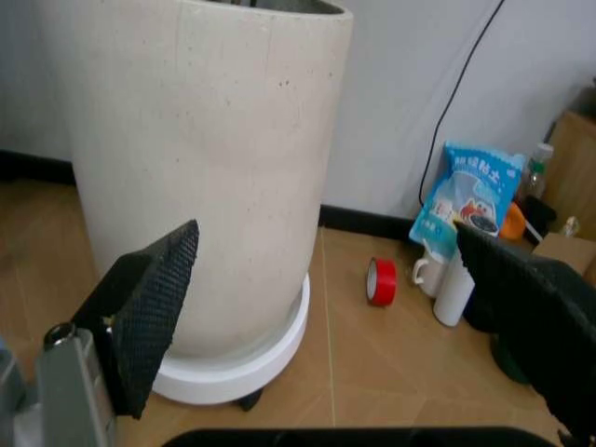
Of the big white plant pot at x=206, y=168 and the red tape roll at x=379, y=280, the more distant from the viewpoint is the red tape roll.
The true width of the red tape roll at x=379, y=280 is 7.6cm.
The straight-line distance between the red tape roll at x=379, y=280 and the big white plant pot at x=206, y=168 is 54.7cm.
